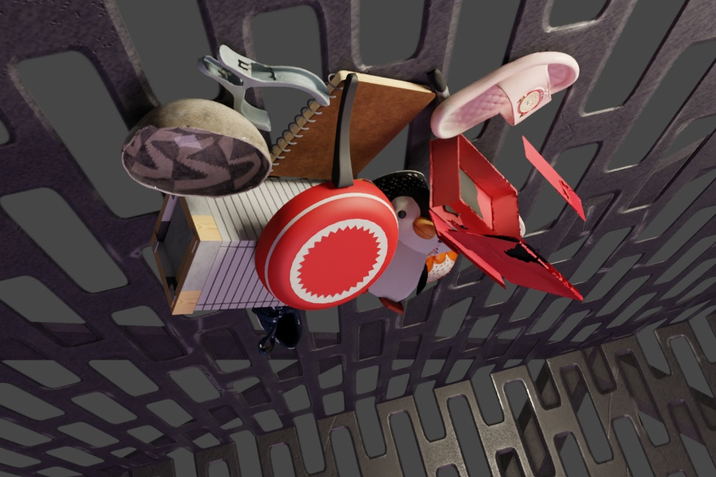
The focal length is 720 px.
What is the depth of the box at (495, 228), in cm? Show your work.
Edge pixels: (524, 137), (523, 287)
Actual size across the line of sight ≈ 22.6 cm
Size in the image = sqrt((524 - 523)^2 + (287 - 137)^2) = 150 px
Depth = focal length * actual size / size in the image = 720 * 22.6 / 150 = 108.5 cm
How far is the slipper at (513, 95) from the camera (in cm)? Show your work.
Edge pixels: (435, 137), (574, 58)
Actual size across the line of sight ≈ 22.3 cm
Size in the image = sqrt((574 - 435)^2 + (137 - 58)^2) = 160 px
Depth = focal length * actual size / size in the image = 720 * 22.3 / 160 = 100.3 cm
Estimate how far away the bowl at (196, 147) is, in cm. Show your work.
Edge pixels: (121, 148), (268, 148)
Actual size across the line of sight ≈ 18.0 cm
Size in the image = 268 - 121 = 147 px
Depth = focal length * actual size / size in the image = 720 * 18.0 / 147 = 88.2 cm
